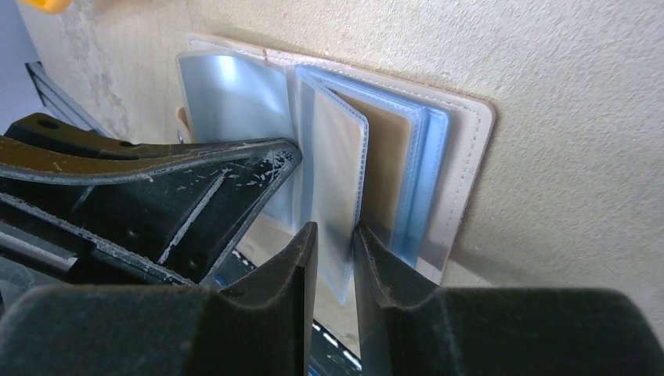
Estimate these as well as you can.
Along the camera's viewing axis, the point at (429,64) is 0.11 m out.
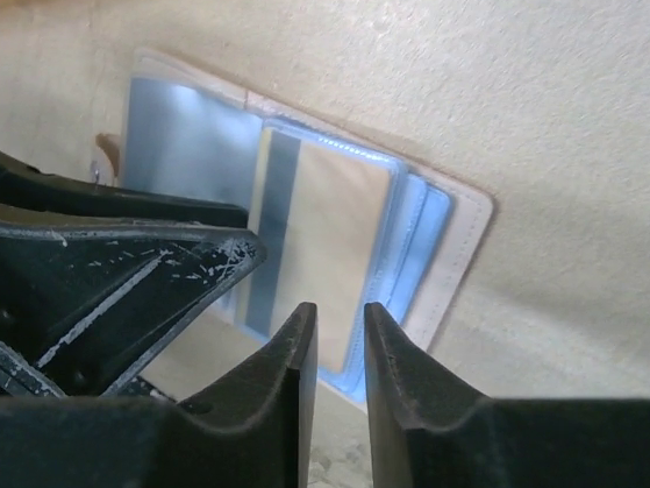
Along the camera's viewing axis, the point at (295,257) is 0.21 m out.
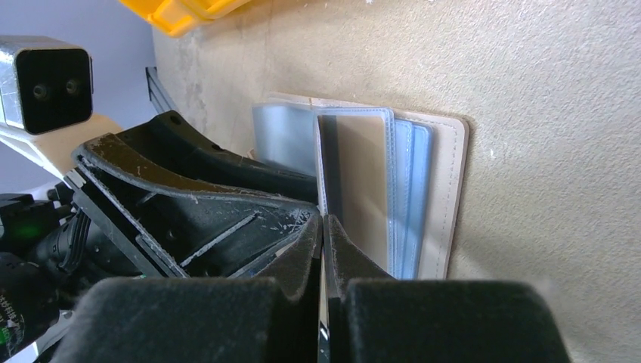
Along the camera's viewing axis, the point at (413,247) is 0.16 m out.
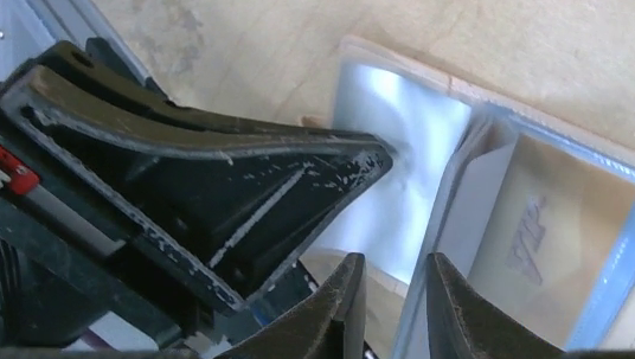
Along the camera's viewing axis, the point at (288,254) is 0.20 m out.
